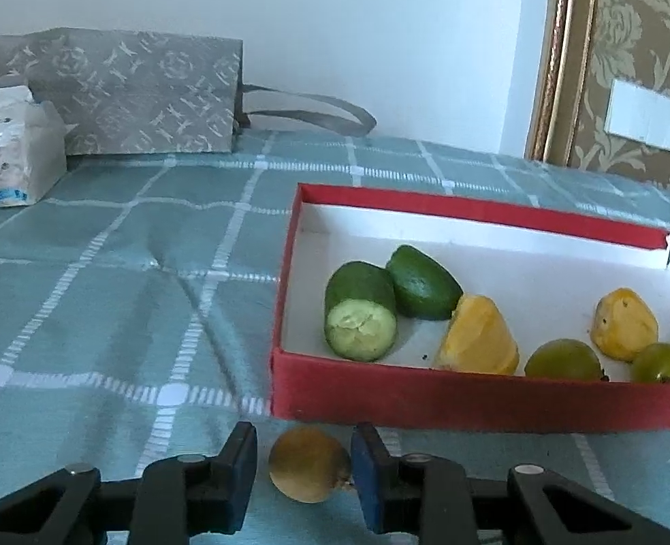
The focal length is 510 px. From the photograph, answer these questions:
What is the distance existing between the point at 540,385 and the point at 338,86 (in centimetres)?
67.6

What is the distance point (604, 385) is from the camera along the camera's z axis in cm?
18.7

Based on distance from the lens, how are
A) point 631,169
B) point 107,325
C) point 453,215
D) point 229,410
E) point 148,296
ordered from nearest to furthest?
point 229,410
point 107,325
point 148,296
point 453,215
point 631,169

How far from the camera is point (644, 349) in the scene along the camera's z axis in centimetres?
22.4

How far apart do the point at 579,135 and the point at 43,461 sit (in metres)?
0.800

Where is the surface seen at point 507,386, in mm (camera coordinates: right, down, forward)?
(68, 43, 187)

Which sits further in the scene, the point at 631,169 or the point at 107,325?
the point at 631,169

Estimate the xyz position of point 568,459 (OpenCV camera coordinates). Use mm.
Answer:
(101, 77, 191)

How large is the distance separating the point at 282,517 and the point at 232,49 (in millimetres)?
429

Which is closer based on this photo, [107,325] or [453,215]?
[107,325]

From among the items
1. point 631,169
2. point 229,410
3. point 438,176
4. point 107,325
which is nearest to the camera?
point 229,410

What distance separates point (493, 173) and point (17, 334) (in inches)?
19.89

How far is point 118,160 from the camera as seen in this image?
1.561 feet

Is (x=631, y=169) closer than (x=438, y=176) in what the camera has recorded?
No

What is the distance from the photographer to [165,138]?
1.542 feet

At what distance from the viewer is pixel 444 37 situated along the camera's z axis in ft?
2.420

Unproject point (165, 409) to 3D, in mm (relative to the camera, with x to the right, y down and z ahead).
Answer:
(-68, 55, 194)

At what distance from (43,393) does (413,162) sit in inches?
17.88

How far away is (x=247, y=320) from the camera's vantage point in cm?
25.6

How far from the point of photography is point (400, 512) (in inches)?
3.63

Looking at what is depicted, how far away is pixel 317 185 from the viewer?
34.5 centimetres

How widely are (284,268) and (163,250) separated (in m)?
0.110

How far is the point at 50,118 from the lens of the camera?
0.385 meters
